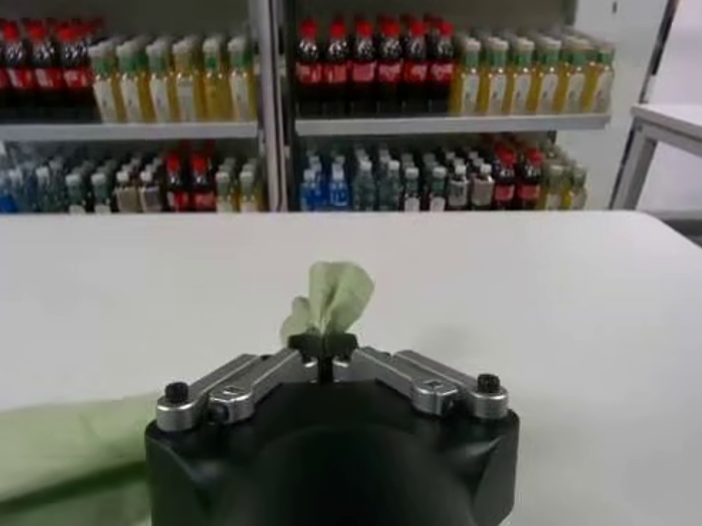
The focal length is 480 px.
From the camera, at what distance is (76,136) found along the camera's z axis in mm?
1246

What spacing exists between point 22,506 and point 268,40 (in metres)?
1.093

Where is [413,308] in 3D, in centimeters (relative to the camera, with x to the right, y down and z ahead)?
(5.1, 3.7, 39.3)

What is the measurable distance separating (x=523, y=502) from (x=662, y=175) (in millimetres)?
2337

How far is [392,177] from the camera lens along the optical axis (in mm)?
1363

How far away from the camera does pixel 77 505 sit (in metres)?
0.233

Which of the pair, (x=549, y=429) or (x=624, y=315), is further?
(x=624, y=315)

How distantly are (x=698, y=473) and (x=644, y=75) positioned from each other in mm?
1274

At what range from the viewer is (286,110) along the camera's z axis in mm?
1207

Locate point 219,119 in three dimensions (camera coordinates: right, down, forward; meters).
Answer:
(-0.362, -0.394, 1.291)

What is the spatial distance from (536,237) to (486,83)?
0.914m

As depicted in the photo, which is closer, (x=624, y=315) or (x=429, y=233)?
(x=624, y=315)

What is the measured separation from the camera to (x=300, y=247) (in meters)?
0.477

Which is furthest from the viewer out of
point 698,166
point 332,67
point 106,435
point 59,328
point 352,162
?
point 698,166

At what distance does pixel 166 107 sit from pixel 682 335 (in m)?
1.260

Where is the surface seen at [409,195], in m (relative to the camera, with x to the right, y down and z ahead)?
(0.170, -0.198, 1.394)

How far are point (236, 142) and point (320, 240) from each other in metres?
1.135

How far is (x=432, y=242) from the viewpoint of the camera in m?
0.496

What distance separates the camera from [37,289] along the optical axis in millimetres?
401

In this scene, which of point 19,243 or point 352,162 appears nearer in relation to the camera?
point 19,243

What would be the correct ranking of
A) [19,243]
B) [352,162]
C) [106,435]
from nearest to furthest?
1. [106,435]
2. [19,243]
3. [352,162]

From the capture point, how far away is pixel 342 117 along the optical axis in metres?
1.275

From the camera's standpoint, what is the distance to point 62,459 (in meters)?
0.247
